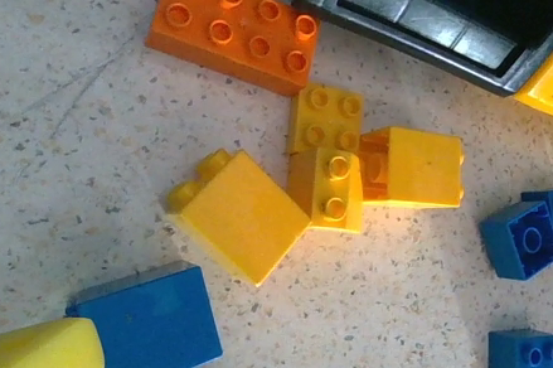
Starting at the square blue lego at (525, 358) and applying the offset to the orange brick at (217, 24) twice, on which side of the orange brick at (217, 24) do you land, left or right?
=> left
Suppose the image were accidentally flipped horizontally. Would the square blue lego at (525, 358) then show up to the right or left of the orange brick at (217, 24)?
=> left
